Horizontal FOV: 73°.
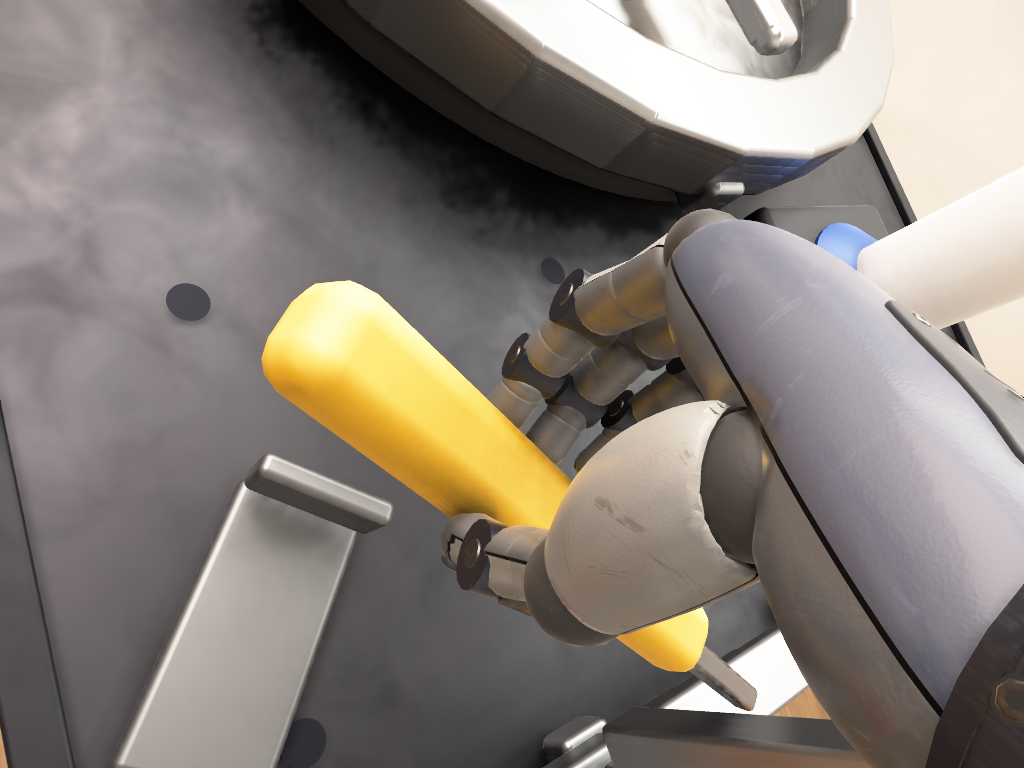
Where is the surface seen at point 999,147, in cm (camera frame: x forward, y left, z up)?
(218.4, -152.7, 74.1)

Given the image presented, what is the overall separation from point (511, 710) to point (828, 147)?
60.6 centimetres

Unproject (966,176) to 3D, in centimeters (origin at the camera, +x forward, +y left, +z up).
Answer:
(226.7, -147.7, 67.4)

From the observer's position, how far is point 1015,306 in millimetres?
2218

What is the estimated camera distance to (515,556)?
0.466ft

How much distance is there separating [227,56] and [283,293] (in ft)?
0.632

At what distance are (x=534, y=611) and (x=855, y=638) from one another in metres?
0.066

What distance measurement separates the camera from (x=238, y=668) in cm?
37.9

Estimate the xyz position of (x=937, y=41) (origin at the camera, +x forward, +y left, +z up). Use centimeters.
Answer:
(227.1, -138.5, 111.5)

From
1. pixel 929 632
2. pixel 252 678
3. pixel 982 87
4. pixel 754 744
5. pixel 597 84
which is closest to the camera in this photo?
pixel 929 632

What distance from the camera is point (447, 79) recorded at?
543 mm

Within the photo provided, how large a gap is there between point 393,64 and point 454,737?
0.503m

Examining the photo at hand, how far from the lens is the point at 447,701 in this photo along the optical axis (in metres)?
0.450

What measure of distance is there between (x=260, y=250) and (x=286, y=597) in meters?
0.234

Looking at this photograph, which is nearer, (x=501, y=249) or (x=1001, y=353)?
(x=501, y=249)

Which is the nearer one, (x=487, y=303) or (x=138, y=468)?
(x=138, y=468)

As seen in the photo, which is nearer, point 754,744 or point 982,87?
point 754,744

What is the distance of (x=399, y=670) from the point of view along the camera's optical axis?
17.32 inches

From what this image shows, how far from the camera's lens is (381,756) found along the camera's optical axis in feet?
1.370

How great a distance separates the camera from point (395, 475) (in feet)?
0.573

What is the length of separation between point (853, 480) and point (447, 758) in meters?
0.431

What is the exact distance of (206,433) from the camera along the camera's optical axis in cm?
42.4

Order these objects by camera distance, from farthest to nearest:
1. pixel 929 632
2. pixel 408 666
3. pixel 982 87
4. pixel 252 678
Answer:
pixel 982 87 → pixel 408 666 → pixel 252 678 → pixel 929 632
